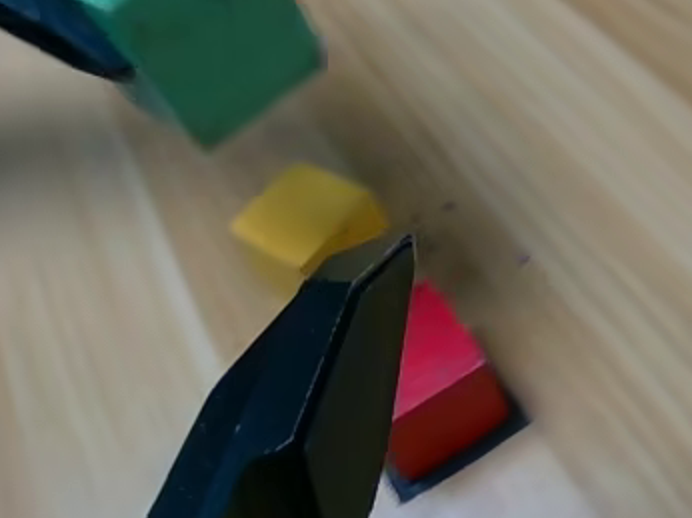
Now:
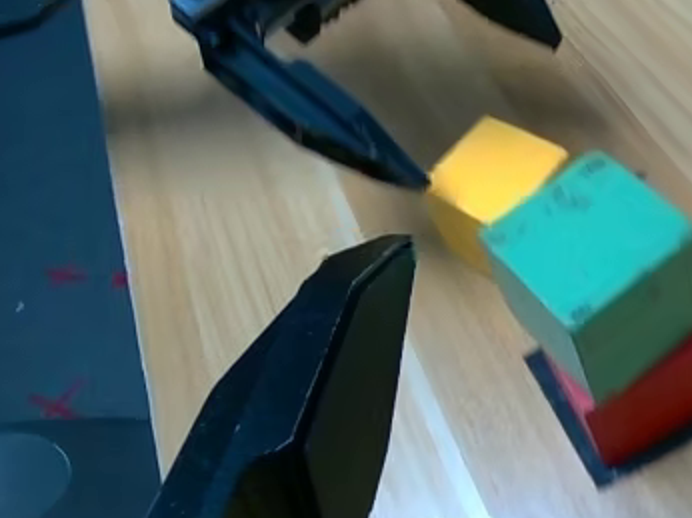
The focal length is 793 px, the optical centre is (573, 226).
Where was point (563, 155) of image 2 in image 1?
[368, 194]
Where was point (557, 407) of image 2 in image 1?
hidden
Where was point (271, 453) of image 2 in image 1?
on the gripper
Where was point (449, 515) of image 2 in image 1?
out of view
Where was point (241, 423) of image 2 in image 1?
on the gripper
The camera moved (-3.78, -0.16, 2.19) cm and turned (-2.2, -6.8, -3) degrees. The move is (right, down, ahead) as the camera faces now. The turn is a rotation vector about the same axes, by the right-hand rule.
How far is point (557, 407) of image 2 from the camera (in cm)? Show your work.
In image 1: hidden, so can't triangulate
Depth: about 26.5 cm
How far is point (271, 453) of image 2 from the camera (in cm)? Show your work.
In image 1: it moves with the camera, so can't triangulate
Depth: about 8.1 cm
